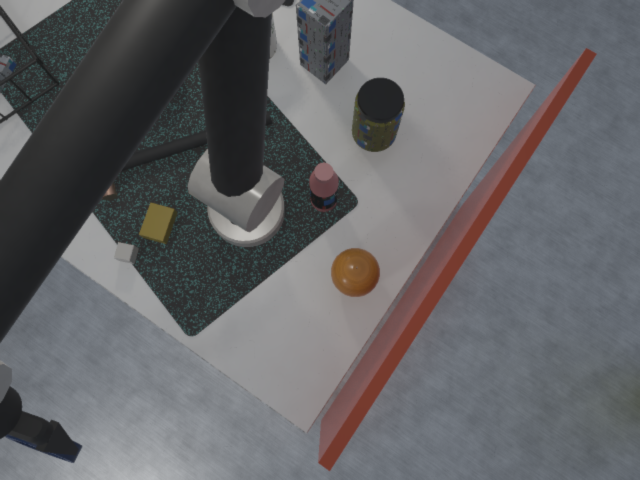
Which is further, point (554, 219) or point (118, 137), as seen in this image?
point (554, 219)

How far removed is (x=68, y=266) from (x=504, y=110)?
135.6 cm

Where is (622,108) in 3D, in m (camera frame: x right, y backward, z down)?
(0.984, -1.909, -0.428)

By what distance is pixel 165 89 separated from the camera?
509mm

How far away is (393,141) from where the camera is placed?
1.074 meters

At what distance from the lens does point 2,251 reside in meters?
0.501

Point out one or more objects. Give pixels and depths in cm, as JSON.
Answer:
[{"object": "jar", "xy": [377, 114], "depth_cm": 95.5}, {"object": "box", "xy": [158, 223], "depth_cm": 102.5}]

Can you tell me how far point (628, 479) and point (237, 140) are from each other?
1551mm

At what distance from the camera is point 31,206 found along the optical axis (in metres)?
0.497

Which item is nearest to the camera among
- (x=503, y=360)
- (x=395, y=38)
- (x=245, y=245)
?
(x=245, y=245)

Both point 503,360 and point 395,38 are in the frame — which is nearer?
point 395,38

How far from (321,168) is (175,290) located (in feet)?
1.113

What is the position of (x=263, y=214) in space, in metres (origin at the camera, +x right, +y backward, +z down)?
(-0.090, -0.935, -0.041)

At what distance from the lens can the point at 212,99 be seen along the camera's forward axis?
672 millimetres

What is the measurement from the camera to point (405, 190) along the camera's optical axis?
1067mm

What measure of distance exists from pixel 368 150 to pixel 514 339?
942mm

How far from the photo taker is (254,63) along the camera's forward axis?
0.617m

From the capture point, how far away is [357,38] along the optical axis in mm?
1139
